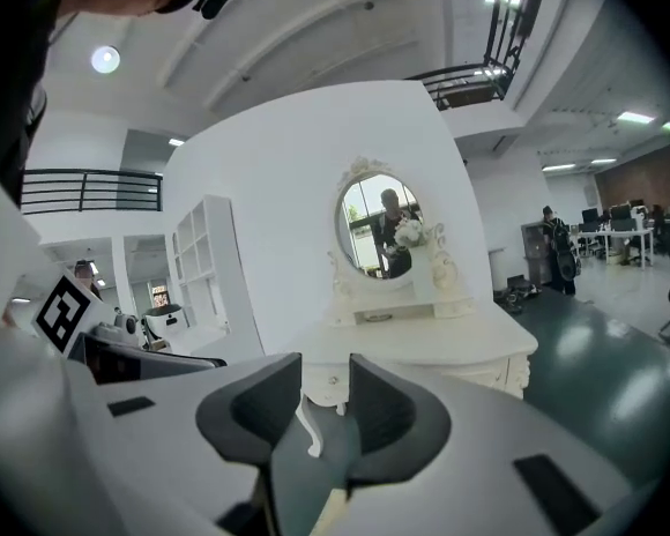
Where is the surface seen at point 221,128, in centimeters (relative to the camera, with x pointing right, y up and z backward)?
(-119.8, 151.1, -136.1)

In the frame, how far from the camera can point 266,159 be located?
111.4 cm

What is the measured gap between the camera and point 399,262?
85.1 cm

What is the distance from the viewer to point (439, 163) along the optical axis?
704 mm

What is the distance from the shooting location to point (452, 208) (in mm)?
708

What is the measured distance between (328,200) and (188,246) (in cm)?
144.5

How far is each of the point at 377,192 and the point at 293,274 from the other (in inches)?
27.74

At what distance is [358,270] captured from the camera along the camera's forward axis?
0.941 metres

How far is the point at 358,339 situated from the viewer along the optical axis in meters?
0.710

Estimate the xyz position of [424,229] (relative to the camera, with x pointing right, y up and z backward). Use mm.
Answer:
(350, 152, -634)

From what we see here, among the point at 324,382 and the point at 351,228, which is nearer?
the point at 324,382

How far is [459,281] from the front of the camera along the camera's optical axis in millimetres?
723

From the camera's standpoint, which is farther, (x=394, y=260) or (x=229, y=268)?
(x=229, y=268)

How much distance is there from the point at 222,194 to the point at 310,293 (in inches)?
49.85

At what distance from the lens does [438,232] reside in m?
0.737

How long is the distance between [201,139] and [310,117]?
5.697 feet

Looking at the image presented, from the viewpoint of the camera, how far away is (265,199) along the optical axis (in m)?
1.154

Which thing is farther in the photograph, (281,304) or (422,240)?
(281,304)

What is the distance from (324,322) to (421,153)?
106.9 centimetres

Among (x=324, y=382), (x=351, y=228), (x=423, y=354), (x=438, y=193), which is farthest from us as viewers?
(x=351, y=228)

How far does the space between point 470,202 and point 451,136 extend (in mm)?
352

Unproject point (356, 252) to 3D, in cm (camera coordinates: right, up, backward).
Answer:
(11.6, 8.5, -93.8)

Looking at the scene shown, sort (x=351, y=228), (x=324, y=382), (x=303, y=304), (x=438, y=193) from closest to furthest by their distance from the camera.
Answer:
(x=324, y=382)
(x=438, y=193)
(x=351, y=228)
(x=303, y=304)
